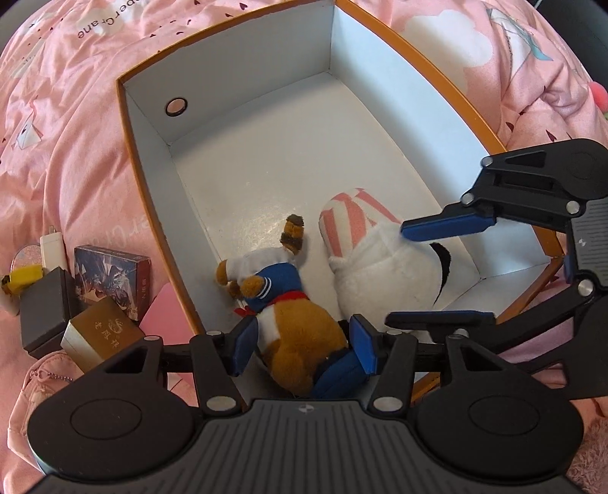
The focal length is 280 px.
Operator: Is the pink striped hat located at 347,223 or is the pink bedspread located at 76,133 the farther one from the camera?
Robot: pink bedspread
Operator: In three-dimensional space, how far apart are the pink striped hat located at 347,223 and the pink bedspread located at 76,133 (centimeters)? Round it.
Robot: 33
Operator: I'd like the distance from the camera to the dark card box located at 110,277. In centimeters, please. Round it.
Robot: 22
